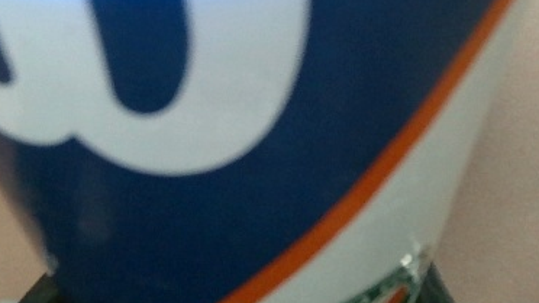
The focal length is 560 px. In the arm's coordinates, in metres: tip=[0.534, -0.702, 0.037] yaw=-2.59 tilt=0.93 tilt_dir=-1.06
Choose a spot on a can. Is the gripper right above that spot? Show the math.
Can: pixel (252, 7)
Where the gripper would land: (248, 282)
Offset right in the image ≈ 0.002 m
Offset up in the image ≈ -0.013 m, ignoring height (the point only appears above the landing spot because of the viewpoint)
Image right, in the arm's axes = (cos(yaw), sin(yaw)) = (cos(-2.59), sin(-2.59)) = (-0.852, -0.524)
Image up, in the arm's axes = (-sin(yaw), cos(yaw)) = (0.524, -0.852)
Move = offset right * image right + offset up * image up = 0.002 * (-0.852, -0.524) + (-0.013) * (0.524, -0.852) = (-0.009, 0.010) m
New position = tip + move = (0.534, -0.702) + (-0.009, 0.010) = (0.525, -0.692) m
Distance to move = sqrt((-0.009)^2 + 0.010^2) = 0.013 m
Lined up (within 0.02 m)? 0.013 < 0.02, so yes
